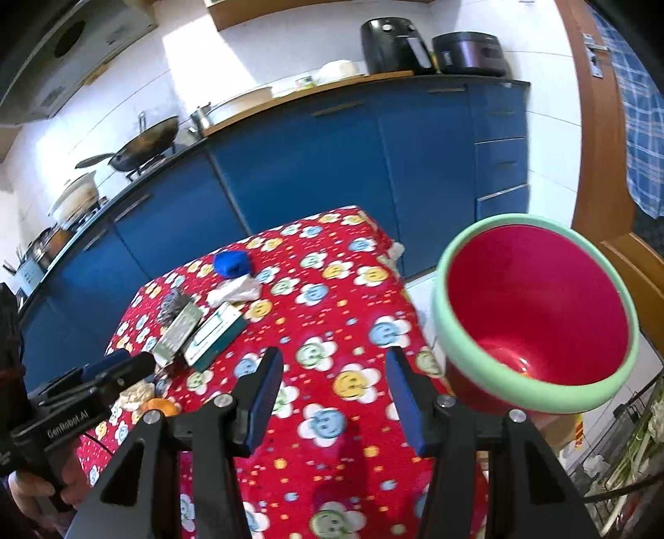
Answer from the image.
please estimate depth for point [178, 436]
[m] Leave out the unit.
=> 0.062
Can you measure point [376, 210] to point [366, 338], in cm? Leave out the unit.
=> 63.8
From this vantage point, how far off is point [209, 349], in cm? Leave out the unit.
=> 26.4
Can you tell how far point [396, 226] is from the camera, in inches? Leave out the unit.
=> 33.4
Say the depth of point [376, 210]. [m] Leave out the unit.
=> 0.791
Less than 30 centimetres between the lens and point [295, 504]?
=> yes
